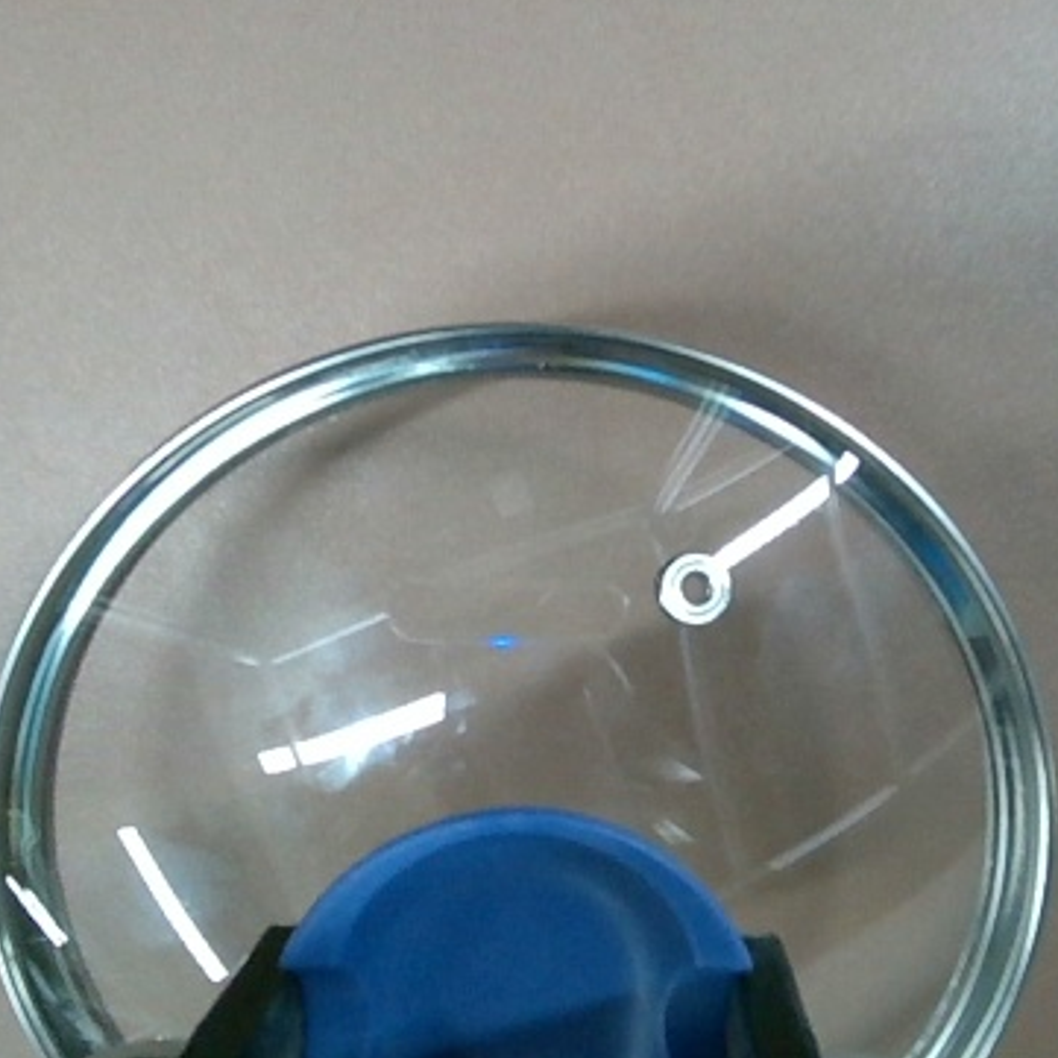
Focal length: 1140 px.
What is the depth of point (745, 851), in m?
0.227
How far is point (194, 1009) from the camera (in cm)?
22.7
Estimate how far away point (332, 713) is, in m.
0.222
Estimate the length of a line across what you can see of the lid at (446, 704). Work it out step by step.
Actual size ≈ 16.2 cm
Endpoints: (2, 685), (1042, 730)
Apparent size = √((1042 - 2)² + (730 - 685)²) = 1041 px
